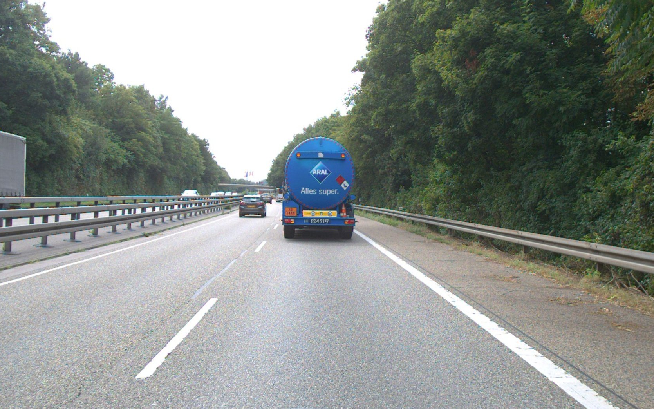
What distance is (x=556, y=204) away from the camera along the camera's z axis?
65.9ft

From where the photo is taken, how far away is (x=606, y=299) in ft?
32.3

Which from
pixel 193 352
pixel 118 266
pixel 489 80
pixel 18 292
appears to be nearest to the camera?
pixel 193 352

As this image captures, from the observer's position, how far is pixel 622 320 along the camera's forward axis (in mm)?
8064

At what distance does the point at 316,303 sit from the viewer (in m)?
9.00

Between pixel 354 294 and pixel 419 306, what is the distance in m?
1.32

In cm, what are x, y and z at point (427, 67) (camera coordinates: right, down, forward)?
(405, -526, 2532)

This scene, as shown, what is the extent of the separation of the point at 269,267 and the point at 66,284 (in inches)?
165

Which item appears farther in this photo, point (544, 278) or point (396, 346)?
point (544, 278)

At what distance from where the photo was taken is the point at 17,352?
240 inches

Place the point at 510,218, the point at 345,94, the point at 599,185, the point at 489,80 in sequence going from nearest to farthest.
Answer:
the point at 599,185, the point at 489,80, the point at 510,218, the point at 345,94

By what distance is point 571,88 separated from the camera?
1961 centimetres

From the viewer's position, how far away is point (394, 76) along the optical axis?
3163 centimetres

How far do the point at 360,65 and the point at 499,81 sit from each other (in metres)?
25.9

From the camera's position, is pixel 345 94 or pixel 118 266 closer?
pixel 118 266

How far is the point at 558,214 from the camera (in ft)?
71.0

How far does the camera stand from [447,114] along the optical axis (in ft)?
81.2

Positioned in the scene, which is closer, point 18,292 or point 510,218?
point 18,292

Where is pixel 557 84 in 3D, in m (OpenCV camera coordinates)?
(7.17, -3.55, 19.57)

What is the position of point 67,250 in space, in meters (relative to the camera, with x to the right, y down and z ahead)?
(-6.59, 1.13, 16.10)

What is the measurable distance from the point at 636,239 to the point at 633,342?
766 cm

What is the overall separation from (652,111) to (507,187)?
10585 millimetres

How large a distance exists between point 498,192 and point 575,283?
47.2 ft
